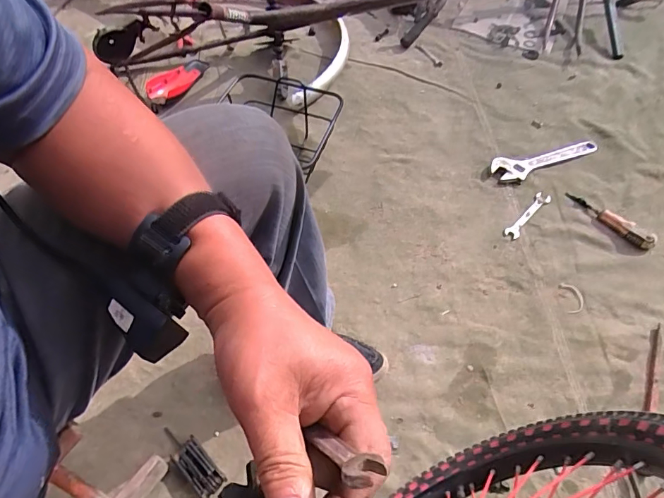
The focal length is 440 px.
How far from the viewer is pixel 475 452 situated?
614 mm

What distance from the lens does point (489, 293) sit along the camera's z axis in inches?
33.02

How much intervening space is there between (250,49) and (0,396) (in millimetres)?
1204

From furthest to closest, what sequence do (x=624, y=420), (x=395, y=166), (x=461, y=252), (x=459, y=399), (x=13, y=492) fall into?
(x=395, y=166)
(x=461, y=252)
(x=459, y=399)
(x=624, y=420)
(x=13, y=492)

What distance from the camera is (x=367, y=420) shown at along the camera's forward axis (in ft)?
0.70

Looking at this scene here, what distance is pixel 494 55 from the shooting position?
1147 millimetres

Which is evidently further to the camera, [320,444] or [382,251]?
[382,251]

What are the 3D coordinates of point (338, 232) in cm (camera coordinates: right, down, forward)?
(1.2, -3.4, 89.6)

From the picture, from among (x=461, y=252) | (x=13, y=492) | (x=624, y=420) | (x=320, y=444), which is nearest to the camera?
(x=320, y=444)

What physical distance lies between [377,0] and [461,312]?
26.45 inches

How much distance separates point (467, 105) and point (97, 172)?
0.97 m

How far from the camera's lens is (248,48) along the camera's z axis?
1.26 m

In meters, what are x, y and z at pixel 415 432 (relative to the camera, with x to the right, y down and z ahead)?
(0.133, 0.292, 0.706)

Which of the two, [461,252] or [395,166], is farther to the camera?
[395,166]

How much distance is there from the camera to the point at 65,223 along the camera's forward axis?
31.8cm

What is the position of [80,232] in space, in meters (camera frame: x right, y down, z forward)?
(-0.188, -0.012, 0.316)

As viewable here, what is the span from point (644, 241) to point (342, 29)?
0.88 m

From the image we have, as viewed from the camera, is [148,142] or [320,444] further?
[148,142]

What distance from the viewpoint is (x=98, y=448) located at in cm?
66.4

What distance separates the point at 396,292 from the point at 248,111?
0.54 m

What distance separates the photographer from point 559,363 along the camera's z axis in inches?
30.33

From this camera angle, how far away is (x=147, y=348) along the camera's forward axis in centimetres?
27.4

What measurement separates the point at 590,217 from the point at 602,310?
0.20 m
